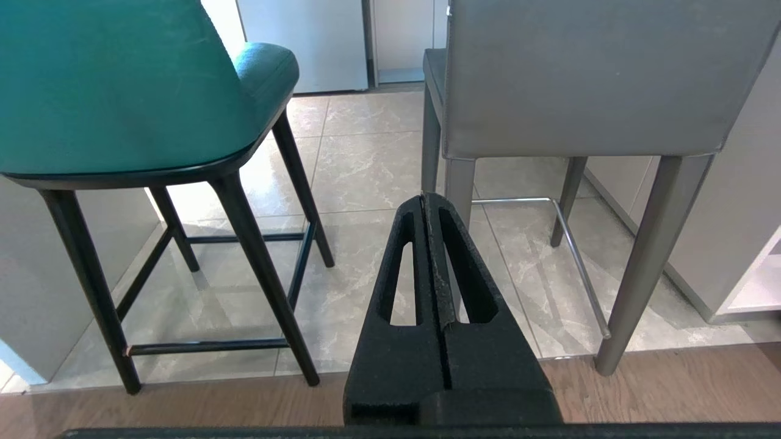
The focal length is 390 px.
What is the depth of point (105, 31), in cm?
40.6
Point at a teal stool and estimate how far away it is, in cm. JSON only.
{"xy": [121, 86], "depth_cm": 44.9}
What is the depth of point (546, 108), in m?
0.524
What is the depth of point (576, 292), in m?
1.083
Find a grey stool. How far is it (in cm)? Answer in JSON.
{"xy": [586, 73], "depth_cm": 49.3}
